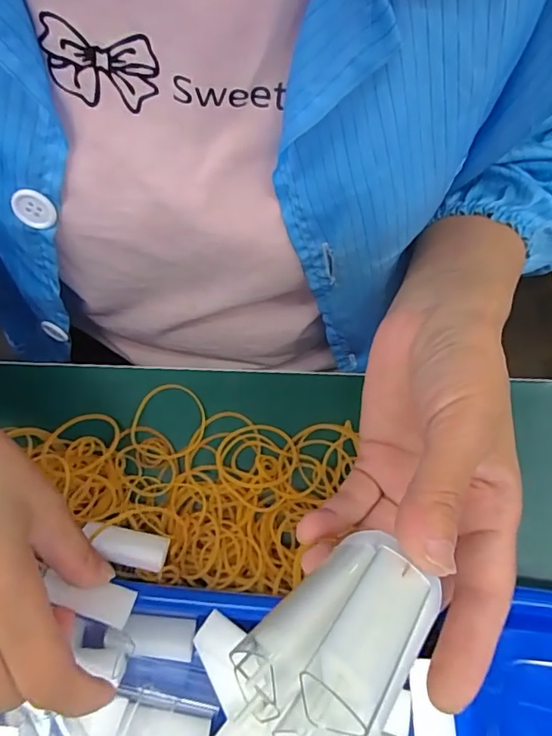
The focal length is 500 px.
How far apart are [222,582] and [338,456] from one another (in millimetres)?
94

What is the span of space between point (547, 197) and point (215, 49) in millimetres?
200

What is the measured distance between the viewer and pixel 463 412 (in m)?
0.182

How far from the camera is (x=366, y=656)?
13.3cm

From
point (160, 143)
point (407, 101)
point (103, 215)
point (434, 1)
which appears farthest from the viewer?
point (103, 215)

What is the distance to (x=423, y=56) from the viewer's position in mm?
183

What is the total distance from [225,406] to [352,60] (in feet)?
0.644

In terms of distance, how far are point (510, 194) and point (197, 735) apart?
33.5cm

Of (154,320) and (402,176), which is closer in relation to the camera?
(402,176)

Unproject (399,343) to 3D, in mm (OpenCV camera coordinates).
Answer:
(55, -11, 223)

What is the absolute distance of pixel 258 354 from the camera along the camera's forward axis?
36.3 centimetres

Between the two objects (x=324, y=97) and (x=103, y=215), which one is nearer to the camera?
(x=324, y=97)

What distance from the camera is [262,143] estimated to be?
216mm

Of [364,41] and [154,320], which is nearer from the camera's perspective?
[364,41]

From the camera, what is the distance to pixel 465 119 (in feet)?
0.683

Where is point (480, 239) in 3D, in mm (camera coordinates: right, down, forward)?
(108, -68, 266)

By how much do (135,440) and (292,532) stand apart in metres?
0.107

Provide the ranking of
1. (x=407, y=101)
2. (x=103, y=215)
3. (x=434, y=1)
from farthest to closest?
1. (x=103, y=215)
2. (x=407, y=101)
3. (x=434, y=1)

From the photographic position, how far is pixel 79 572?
23.2 cm

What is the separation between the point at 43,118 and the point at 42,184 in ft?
0.096

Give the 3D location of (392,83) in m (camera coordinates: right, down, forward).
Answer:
(0.043, -0.105, 0.186)

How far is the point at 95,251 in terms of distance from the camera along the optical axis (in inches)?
10.30

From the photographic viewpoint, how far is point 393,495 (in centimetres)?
22.4
